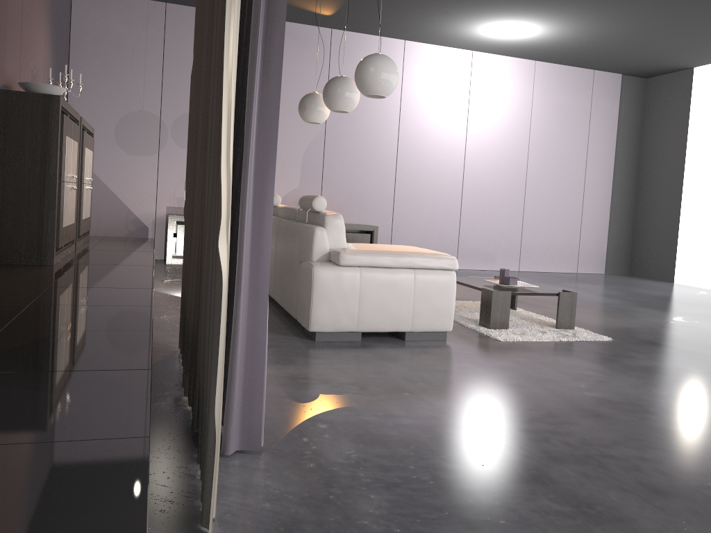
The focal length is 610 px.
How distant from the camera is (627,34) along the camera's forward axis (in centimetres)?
719

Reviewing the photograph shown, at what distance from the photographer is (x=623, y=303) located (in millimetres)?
6141

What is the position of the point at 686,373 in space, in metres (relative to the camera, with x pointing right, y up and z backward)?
(1.83, -0.76, -3.41)

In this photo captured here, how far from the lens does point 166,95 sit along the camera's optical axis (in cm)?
721

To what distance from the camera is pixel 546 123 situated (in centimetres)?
881

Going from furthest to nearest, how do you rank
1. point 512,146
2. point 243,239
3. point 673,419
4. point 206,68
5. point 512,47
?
point 512,146, point 512,47, point 673,419, point 206,68, point 243,239

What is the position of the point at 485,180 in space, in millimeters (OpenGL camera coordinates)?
(1816, 782, -8580)

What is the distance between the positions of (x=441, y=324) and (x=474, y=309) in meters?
1.33

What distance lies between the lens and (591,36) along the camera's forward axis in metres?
7.36

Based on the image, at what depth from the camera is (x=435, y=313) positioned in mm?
3782

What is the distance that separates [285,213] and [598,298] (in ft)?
11.7

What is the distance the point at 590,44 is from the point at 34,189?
6.63 metres

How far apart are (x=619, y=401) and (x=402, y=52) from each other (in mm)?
6174

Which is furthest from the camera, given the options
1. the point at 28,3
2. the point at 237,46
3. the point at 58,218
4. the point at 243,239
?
the point at 28,3

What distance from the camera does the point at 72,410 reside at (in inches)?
56.0

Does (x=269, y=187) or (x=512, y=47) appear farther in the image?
(x=512, y=47)

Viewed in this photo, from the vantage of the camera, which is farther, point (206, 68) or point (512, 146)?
point (512, 146)

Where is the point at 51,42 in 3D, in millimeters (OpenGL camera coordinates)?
(-2841, 1806, -5738)

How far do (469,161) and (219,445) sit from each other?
7.36m

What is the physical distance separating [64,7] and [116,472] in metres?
6.50

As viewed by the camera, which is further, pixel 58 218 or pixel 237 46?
pixel 58 218

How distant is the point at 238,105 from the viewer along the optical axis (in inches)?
89.2

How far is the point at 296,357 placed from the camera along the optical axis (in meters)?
3.20
